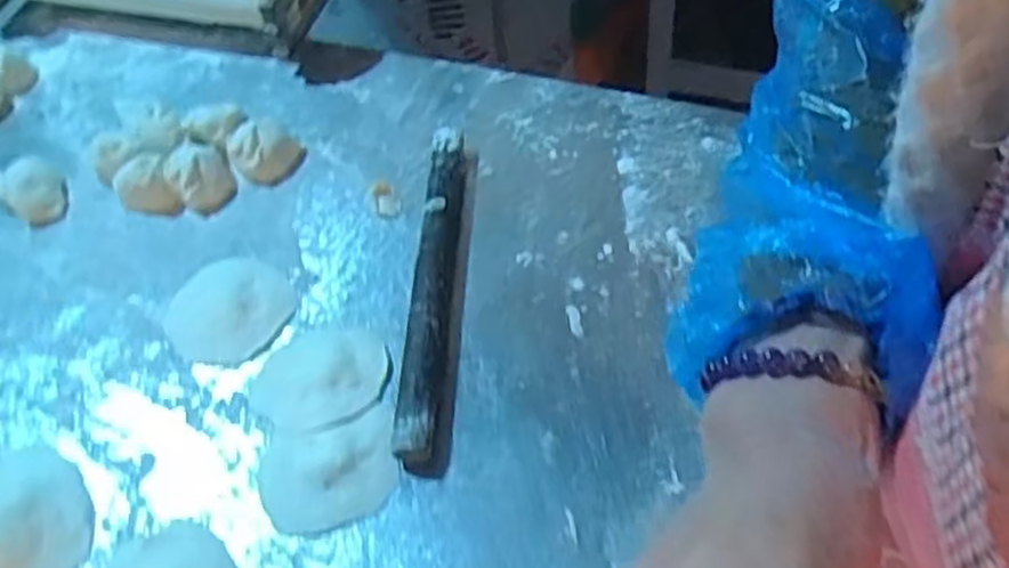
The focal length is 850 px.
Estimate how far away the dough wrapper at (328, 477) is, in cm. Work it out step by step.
Opposite edges: (260, 499), (397, 461)
Actual size ≈ 9.5 cm
Apparent size = √((397 − 260)² + (499 − 461)²) = 142 px
Depth = focal length × actual size ÷ apparent size = 850 × 9.5 ÷ 142 = 56.9 cm
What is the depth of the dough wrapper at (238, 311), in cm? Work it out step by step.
Opposite edges: (164, 312), (295, 311)
Actual size ≈ 10.2 cm
Apparent size = √((295 − 164)² + (312 − 311)²) = 131 px
Depth = focal length × actual size ÷ apparent size = 850 × 10.2 ÷ 131 = 66.2 cm
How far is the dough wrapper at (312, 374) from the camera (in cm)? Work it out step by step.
Opposite edges: (252, 408), (386, 346)
Actual size ≈ 10.6 cm
Apparent size = √((386 − 252)² + (408 − 346)²) = 148 px
Depth = focal length × actual size ÷ apparent size = 850 × 10.6 ÷ 148 = 60.9 cm
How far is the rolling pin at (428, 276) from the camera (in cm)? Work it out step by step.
Opposite edges: (455, 130), (411, 463)
Actual size ≈ 25.6 cm
Apparent size = √((455 − 411)² + (463 − 130)²) = 336 px
Depth = focal length × actual size ÷ apparent size = 850 × 25.6 ÷ 336 = 64.8 cm
